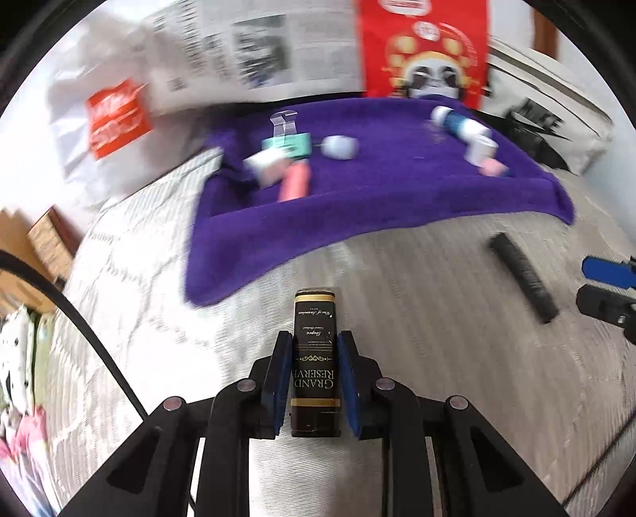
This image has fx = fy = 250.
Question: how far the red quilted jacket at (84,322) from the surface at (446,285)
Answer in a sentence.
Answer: There isn't a red quilted jacket in this view.

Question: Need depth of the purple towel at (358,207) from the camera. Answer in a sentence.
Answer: From the viewpoint of this photo, the purple towel at (358,207) is 5.8 inches away.

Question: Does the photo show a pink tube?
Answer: yes

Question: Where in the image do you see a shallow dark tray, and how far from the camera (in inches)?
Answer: I don't see the shallow dark tray anywhere in the frame.

